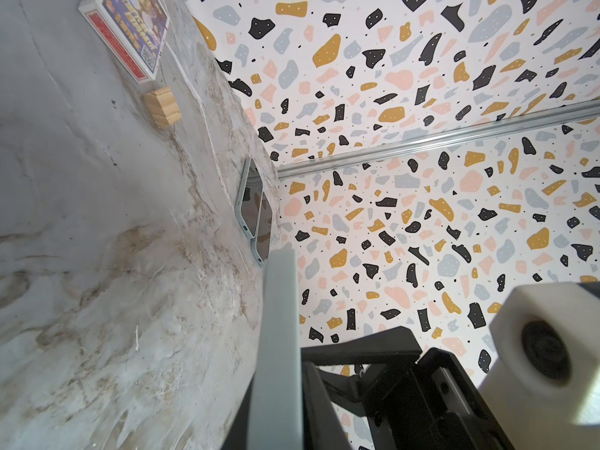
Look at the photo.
Operator: is the spot at [119, 60] nearer to camera compared to the spot at [350, 303]
Answer yes or no.
Robot: Yes
Operator: What is the distance between the camera and the spot at [146, 350]?
Robot: About 200 millimetres
Operator: If I'm looking through this camera, how far away is the spot at [64, 251]?
Robot: About 150 millimetres
